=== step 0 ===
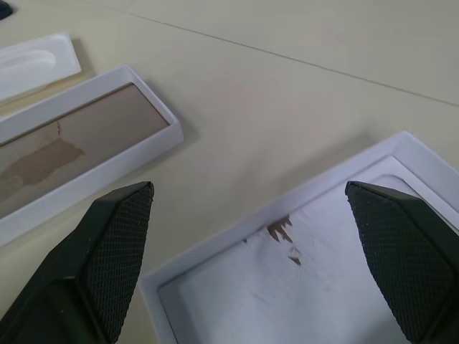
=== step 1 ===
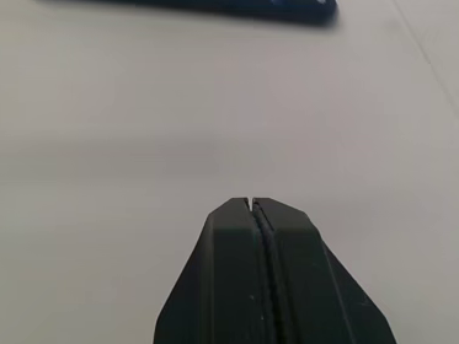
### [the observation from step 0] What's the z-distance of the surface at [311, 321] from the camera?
About 12.4 cm.

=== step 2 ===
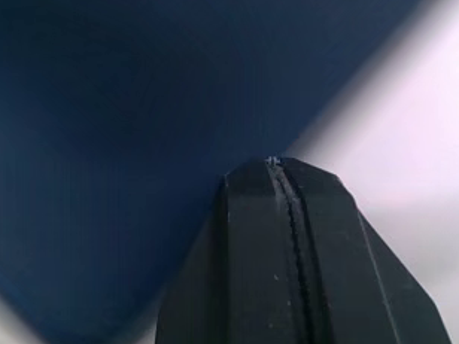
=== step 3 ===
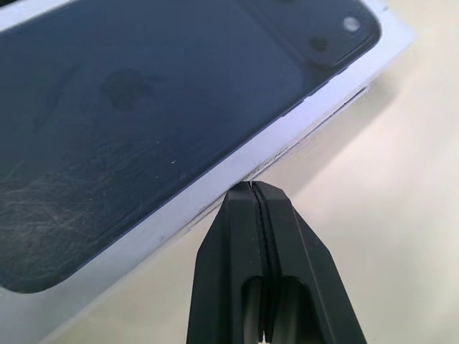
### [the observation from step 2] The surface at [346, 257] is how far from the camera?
Looks like 6.7 cm.

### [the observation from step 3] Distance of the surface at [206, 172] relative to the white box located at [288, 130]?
Just about 3.1 cm.

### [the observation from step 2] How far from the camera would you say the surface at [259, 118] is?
I'd say 10.3 cm.

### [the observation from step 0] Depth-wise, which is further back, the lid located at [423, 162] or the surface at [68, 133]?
Farther: the surface at [68, 133]

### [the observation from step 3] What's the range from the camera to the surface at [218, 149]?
9.2 cm.

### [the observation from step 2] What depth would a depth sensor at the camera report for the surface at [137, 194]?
Around 9.0 cm.

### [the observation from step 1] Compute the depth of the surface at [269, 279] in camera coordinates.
About 6.8 cm.

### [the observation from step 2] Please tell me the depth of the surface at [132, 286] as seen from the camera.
I'd estimate 8.5 cm.

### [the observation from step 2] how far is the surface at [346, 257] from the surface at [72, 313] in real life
Estimated: 3.9 cm.

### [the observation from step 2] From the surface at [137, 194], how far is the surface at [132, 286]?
Estimated: 1.4 cm.

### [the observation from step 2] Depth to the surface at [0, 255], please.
I'd estimate 8.2 cm.

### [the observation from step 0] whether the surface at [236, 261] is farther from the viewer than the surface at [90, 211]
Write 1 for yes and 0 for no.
1

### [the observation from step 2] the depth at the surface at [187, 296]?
Roughly 6.8 cm.

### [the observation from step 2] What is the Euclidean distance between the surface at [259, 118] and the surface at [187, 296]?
About 4.3 cm apart.

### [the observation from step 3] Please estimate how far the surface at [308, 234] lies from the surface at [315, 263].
About 1.0 cm.

